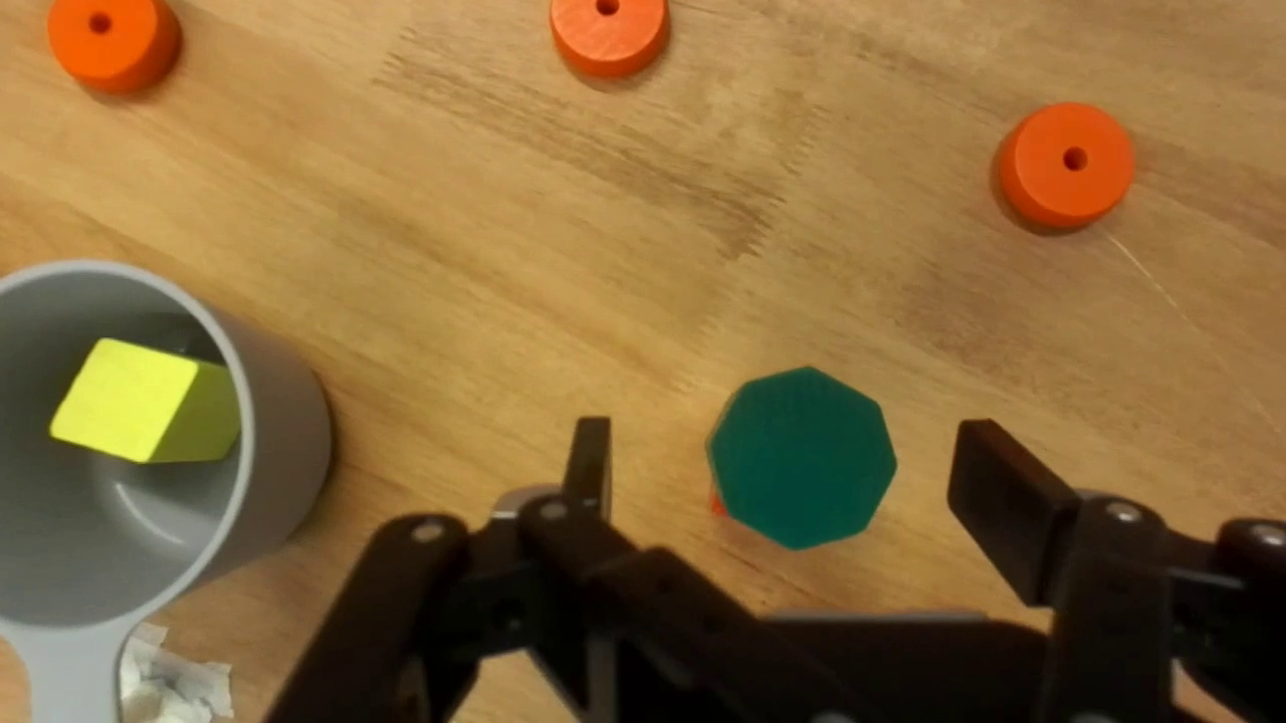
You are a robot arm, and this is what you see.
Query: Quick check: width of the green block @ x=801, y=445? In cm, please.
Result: Maybe 3.7 cm.
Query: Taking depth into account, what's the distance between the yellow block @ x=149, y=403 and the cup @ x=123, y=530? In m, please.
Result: Close to 0.053 m.
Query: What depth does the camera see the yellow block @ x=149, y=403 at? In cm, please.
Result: Maybe 19.0 cm.
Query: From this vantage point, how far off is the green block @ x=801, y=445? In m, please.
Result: Estimated at 0.155 m.
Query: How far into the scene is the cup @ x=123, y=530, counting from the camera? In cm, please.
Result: The camera is 21.6 cm from the cup @ x=123, y=530.
